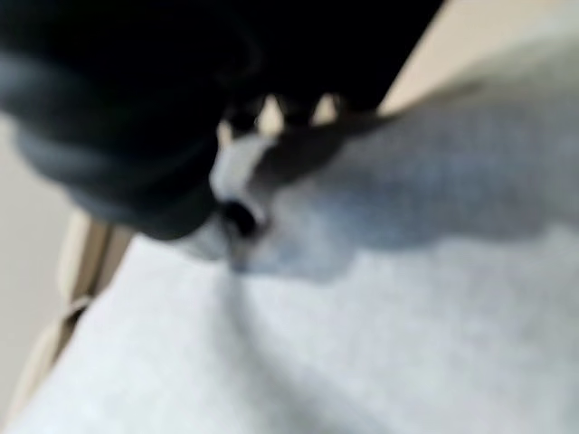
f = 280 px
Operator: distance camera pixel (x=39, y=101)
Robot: 4.1 centimetres
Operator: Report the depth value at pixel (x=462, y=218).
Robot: 7.4 centimetres
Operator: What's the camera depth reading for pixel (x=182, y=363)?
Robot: 8.3 centimetres
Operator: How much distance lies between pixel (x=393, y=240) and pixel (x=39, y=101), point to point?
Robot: 7.9 centimetres
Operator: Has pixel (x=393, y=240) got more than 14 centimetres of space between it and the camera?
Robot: No
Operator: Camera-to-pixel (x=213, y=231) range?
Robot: 8.2 centimetres
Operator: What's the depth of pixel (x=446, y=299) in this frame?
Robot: 6.8 centimetres
